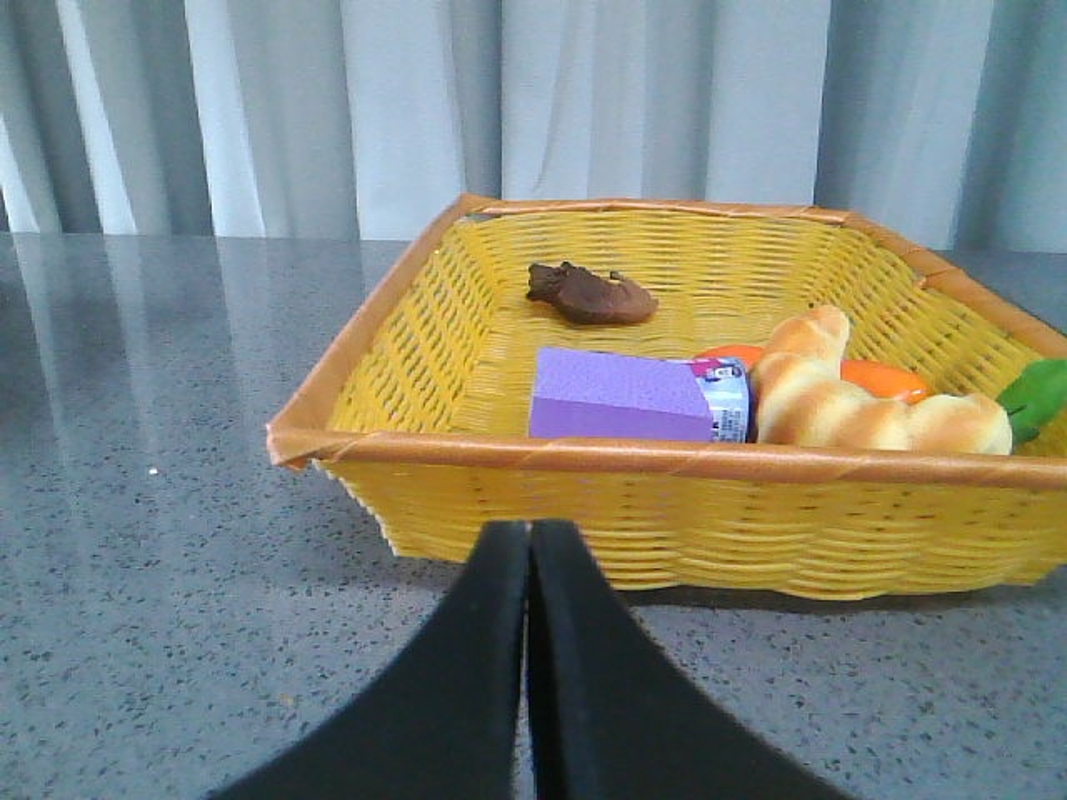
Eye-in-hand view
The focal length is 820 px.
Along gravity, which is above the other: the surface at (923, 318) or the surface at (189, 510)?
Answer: the surface at (923, 318)
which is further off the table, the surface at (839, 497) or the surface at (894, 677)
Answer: the surface at (839, 497)
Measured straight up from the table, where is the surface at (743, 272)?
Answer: ~2.6 centimeters
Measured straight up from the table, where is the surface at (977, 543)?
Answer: ~3.9 centimeters
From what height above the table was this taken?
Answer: ~19.2 centimeters
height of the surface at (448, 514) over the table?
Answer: ~4.7 centimeters
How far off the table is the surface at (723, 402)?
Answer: ~4.7 centimeters
